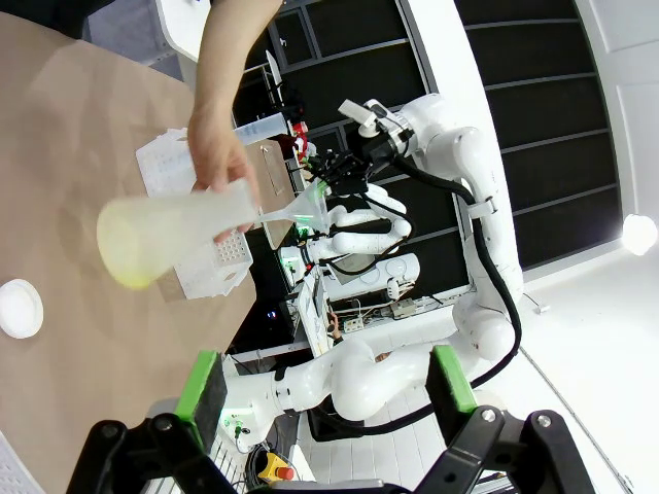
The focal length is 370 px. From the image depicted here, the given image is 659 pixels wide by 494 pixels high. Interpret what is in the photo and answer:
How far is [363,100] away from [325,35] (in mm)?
975

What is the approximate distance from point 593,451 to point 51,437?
323.5 cm

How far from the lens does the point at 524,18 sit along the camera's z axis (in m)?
3.911

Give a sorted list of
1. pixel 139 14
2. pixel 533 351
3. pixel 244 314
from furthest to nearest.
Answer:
pixel 533 351, pixel 139 14, pixel 244 314

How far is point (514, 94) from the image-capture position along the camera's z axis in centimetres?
419.7

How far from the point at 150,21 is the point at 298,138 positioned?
9.083ft

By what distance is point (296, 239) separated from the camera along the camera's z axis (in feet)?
7.638

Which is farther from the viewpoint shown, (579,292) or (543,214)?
(543,214)

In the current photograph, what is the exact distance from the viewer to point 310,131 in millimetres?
4405

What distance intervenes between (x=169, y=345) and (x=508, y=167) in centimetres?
490.2

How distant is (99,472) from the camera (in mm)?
70

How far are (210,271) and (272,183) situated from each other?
1.616 m

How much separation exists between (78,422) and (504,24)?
5.546 metres

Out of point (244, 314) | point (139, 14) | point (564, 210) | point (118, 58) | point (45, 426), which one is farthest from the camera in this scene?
point (564, 210)

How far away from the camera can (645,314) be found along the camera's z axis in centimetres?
315.0

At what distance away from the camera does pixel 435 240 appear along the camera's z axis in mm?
4798

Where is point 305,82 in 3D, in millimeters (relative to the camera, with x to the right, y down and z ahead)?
(-285, -2101, 4250)

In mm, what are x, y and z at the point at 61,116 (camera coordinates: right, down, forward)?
(-336, -172, 361)

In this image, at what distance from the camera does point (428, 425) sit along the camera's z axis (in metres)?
2.880

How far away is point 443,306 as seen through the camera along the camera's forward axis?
4537 millimetres

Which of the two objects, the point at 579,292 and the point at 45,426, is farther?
the point at 579,292

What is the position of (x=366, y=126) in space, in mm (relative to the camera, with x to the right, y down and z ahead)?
(63, -216, 603)

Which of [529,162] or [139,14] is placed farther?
[529,162]
